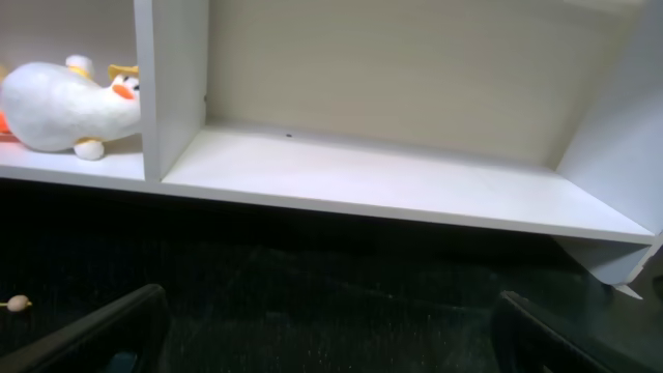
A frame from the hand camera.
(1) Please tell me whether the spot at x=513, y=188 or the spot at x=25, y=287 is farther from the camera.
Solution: the spot at x=513, y=188
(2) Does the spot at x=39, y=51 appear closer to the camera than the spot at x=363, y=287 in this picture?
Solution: no
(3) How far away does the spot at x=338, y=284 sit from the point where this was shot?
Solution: about 34.7 centimeters
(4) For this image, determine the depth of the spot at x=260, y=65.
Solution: about 45.5 centimeters
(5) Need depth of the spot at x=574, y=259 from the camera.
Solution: about 46.4 centimeters
